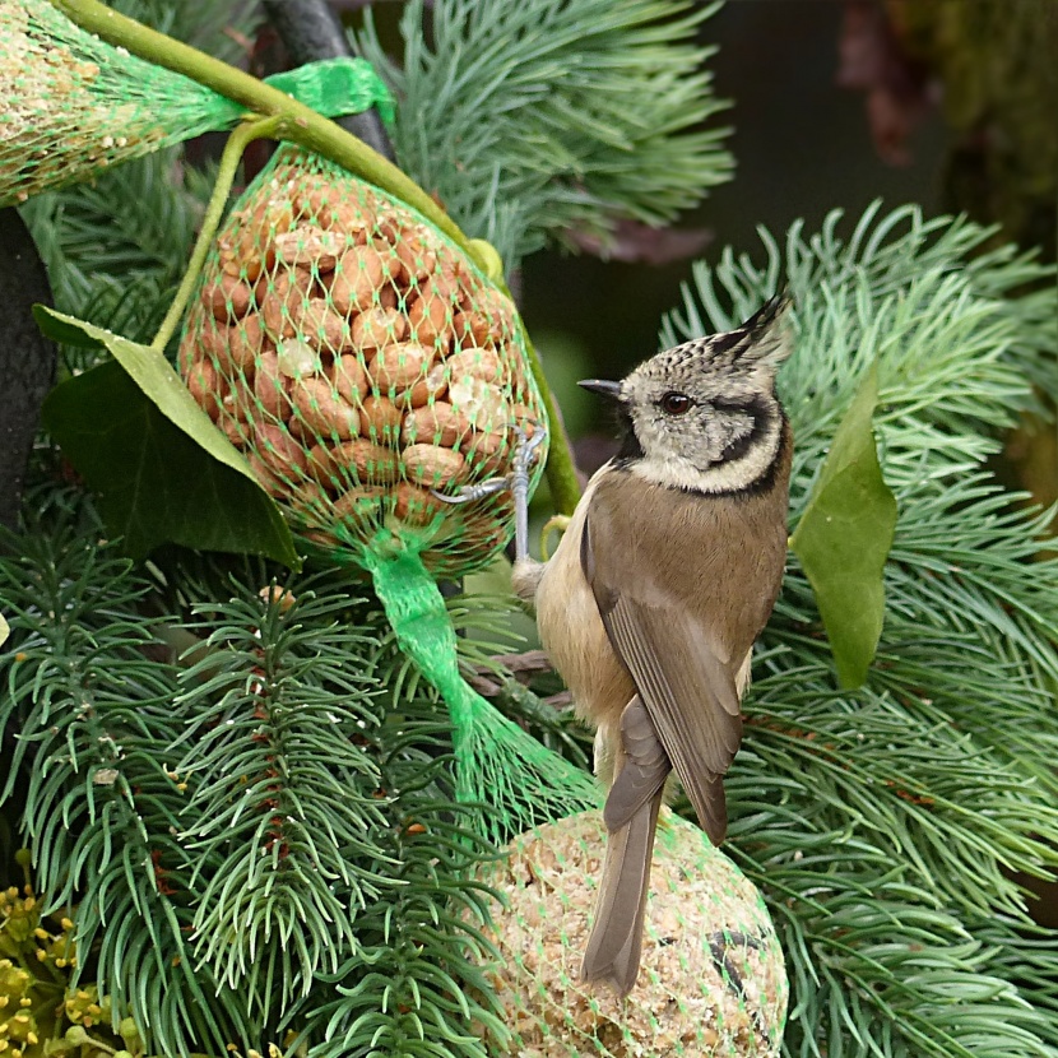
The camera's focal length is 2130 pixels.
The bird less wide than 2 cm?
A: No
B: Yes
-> A
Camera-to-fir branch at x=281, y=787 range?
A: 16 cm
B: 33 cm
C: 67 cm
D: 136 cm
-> B
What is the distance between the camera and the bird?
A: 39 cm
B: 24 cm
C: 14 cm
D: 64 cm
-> A
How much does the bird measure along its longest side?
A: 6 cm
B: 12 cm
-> B
